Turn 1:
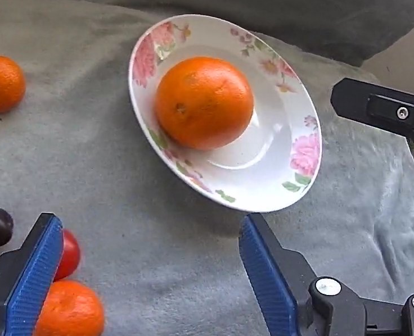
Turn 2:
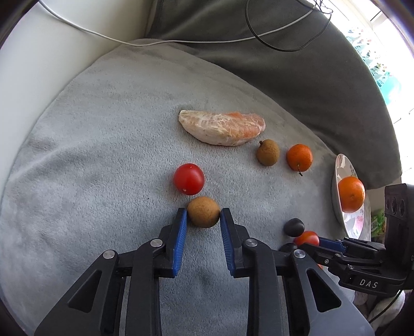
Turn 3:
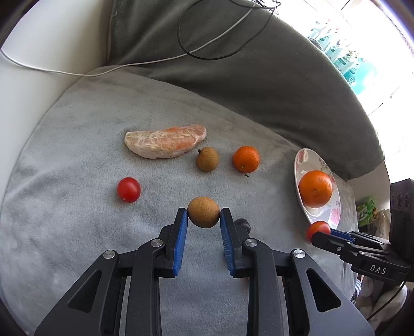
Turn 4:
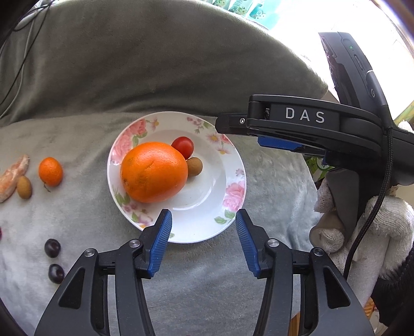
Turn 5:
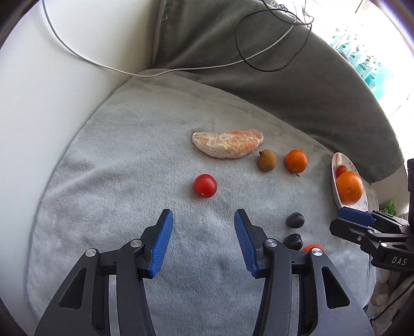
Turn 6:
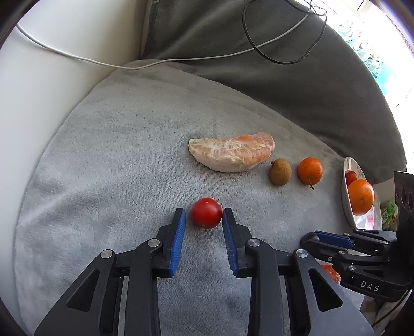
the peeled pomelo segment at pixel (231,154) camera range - 141 millimetres
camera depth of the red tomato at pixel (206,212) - 115 millimetres
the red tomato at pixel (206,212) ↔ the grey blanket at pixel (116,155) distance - 95 millimetres
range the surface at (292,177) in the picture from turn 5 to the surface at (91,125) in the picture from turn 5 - 302 millimetres
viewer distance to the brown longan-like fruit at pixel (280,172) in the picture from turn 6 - 159 millimetres
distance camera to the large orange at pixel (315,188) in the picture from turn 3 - 198 millimetres
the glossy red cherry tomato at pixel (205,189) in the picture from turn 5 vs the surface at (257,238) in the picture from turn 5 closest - The surface at (257,238) in the picture from turn 5
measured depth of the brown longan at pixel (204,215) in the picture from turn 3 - 115 millimetres
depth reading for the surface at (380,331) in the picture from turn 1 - 70 millimetres
